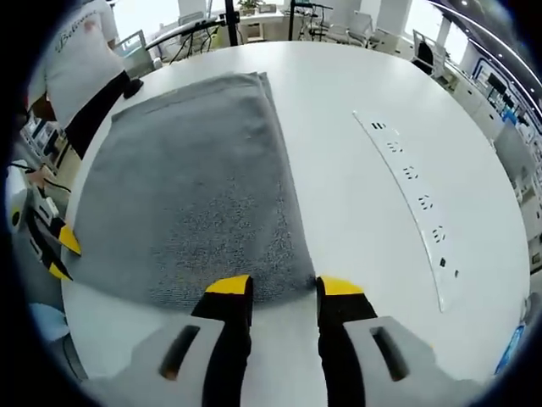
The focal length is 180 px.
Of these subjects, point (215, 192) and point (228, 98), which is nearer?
point (215, 192)

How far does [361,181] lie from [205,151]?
0.572 ft

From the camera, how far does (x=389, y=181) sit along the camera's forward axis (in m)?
0.170

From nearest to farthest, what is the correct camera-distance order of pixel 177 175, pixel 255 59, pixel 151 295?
pixel 151 295
pixel 177 175
pixel 255 59

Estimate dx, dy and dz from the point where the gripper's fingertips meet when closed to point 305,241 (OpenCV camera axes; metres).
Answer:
(0.010, -0.020, 0.015)

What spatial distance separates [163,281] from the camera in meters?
0.123

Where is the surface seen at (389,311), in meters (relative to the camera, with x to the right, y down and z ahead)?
(0.097, 0.100, 0.110)

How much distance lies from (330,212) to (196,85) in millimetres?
339

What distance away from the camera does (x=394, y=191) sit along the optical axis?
16.4 centimetres

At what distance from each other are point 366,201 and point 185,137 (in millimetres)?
228

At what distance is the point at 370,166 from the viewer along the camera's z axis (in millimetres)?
178

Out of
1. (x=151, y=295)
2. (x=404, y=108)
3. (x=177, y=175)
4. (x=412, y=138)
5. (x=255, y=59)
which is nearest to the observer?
(x=151, y=295)

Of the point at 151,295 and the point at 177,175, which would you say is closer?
the point at 151,295

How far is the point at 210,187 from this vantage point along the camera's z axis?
16.6 centimetres

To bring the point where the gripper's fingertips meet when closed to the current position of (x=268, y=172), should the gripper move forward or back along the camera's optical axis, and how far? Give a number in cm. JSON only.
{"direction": "forward", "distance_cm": 4.6}

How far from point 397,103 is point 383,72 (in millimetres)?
179

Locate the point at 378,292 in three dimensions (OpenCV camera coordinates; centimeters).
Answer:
(8.5, 8.1, 12.0)

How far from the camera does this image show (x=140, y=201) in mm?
160

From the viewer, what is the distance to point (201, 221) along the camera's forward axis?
151 mm

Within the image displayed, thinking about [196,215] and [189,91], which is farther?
[189,91]

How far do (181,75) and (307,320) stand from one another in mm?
519

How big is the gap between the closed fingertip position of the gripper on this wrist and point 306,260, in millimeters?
13

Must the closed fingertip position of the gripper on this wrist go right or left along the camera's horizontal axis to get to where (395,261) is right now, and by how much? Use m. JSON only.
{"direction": "right", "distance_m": 0.095}

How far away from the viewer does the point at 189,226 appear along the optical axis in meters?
0.148

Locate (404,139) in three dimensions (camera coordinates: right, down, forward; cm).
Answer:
(18.3, -8.5, 20.3)

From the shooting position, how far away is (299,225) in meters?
0.149

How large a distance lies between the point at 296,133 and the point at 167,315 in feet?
0.773
